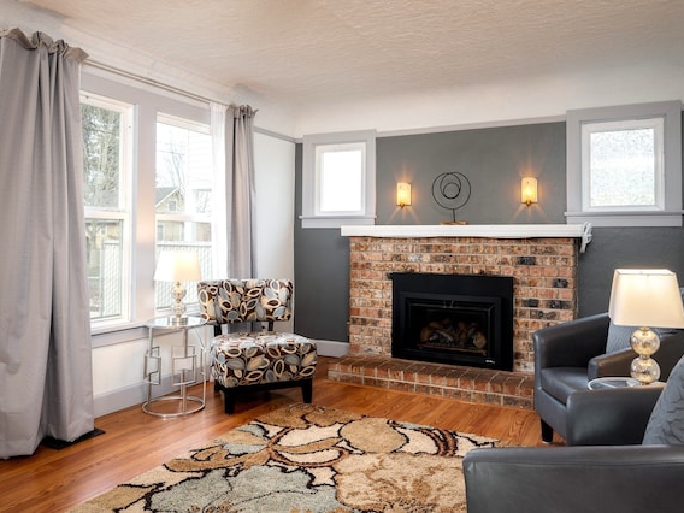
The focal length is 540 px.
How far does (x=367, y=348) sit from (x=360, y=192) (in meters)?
1.55

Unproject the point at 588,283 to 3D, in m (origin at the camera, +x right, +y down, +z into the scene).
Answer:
(2.02, 0.22, 4.48)

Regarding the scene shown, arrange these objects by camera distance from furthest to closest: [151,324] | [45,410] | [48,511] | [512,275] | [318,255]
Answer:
[318,255] → [512,275] → [151,324] → [45,410] → [48,511]

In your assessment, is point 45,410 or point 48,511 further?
point 45,410

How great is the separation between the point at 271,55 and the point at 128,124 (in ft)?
3.81

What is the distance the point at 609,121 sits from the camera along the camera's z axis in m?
4.40

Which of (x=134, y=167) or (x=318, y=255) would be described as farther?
(x=318, y=255)

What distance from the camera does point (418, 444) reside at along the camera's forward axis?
3.12 metres

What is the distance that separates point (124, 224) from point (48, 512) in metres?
2.07

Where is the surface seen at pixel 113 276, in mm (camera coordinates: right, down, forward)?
(-1620, 141, 3777)

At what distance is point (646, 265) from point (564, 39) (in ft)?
6.25

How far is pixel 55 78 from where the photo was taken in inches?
123

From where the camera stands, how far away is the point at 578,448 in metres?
1.41

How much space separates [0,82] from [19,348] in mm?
1450

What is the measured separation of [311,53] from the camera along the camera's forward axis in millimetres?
3919

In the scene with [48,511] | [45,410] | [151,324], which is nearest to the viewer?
[48,511]

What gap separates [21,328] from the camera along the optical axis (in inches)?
115

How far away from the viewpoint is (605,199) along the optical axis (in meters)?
4.45

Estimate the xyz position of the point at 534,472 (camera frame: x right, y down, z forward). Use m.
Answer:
(0.48, 0.55, 1.38)

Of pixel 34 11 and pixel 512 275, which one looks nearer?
pixel 34 11

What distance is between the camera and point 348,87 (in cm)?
478

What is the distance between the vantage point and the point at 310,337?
18.4 ft

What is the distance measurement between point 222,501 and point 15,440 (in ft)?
4.36
